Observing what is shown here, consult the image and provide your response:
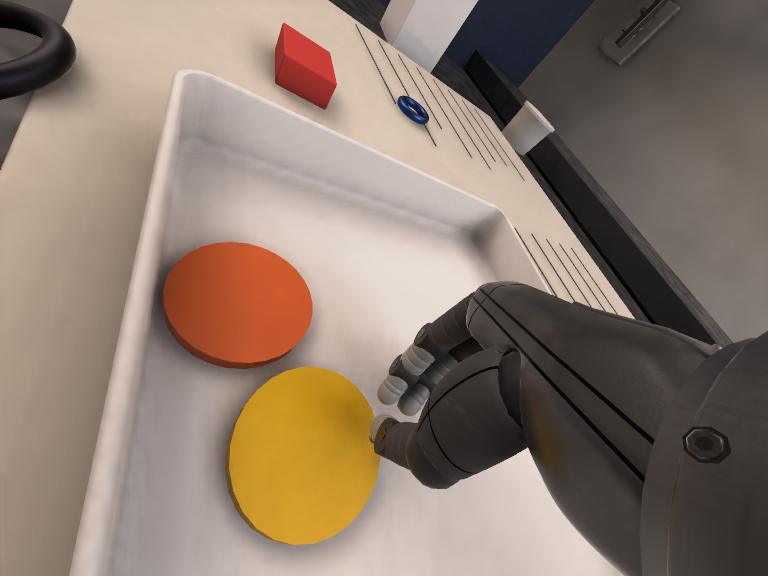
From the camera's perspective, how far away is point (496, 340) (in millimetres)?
85

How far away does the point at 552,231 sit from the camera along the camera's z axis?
60.2 centimetres

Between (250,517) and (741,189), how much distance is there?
2.289 m

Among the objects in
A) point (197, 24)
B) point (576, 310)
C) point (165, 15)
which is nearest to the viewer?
point (576, 310)

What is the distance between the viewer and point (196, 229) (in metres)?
0.161

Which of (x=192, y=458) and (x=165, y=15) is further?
(x=165, y=15)

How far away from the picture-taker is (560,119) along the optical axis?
6.975 ft

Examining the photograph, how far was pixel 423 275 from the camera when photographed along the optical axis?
258mm

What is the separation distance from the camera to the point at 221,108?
0.179 metres

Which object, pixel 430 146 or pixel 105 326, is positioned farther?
pixel 430 146

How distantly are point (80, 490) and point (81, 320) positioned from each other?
0.200ft

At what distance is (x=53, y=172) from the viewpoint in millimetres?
141

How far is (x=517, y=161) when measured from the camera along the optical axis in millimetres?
778

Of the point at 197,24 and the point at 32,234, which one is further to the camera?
the point at 197,24

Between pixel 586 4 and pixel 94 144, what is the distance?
205.5 centimetres

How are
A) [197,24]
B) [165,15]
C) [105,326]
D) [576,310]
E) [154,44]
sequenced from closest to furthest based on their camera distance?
[576,310] < [105,326] < [154,44] < [165,15] < [197,24]

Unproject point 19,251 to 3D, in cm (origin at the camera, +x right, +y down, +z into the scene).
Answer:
(-14.5, -1.4, 11.9)

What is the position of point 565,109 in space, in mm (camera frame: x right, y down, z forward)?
(1275, -1254, 2103)

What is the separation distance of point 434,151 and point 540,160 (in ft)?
2.984

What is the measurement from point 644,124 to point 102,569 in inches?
99.51

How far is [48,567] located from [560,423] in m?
0.143

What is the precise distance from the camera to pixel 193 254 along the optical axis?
0.475ft

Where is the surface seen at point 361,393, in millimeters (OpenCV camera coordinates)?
(-12, 55, 156)
